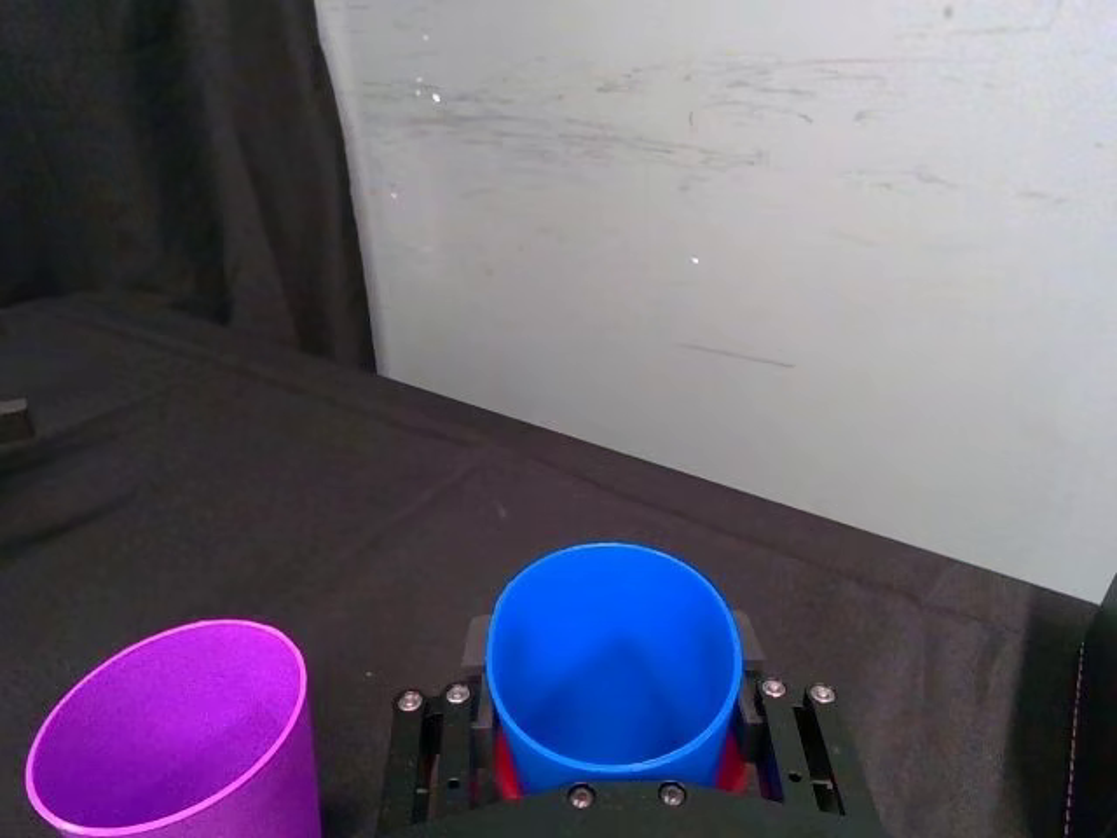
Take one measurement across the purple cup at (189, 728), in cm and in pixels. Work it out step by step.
Physical span ≈ 6.4 cm
Endpoints: (41, 728), (309, 728)
Span in the image = 309 - 41 = 268 px
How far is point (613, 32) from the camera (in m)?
0.622
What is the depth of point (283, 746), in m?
0.165
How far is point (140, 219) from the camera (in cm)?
74.9
